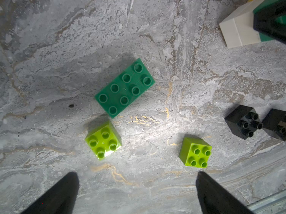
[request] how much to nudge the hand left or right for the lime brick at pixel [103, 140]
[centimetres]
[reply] left: 4 centimetres
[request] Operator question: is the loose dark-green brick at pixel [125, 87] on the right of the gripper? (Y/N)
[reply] N
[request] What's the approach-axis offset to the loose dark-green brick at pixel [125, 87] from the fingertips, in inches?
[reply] 3 inches
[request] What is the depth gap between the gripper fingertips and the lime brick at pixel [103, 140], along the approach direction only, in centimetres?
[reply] 5 centimetres
